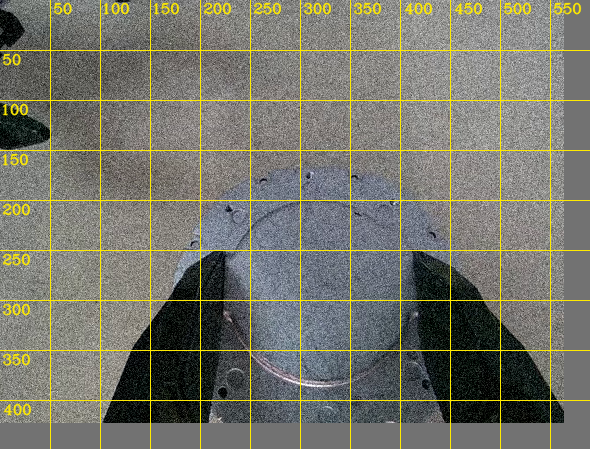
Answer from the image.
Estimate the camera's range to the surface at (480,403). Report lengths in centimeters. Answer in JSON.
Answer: {"value_cm": 6.4}
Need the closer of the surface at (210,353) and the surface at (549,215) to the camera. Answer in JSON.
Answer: {"value": "surface at (210,353)"}
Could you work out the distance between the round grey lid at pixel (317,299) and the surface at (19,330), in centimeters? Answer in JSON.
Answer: {"value_cm": 12.1}
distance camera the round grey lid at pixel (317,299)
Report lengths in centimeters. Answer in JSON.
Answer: {"value_cm": 9.6}
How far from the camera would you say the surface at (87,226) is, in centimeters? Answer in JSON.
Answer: {"value_cm": 15.6}
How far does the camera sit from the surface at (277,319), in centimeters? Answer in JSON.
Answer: {"value_cm": 9.5}
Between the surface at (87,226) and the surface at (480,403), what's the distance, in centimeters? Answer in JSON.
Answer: {"value_cm": 15.6}
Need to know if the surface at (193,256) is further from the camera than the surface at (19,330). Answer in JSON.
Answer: {"value": false}
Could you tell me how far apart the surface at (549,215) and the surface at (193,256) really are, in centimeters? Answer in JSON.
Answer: {"value_cm": 14.0}
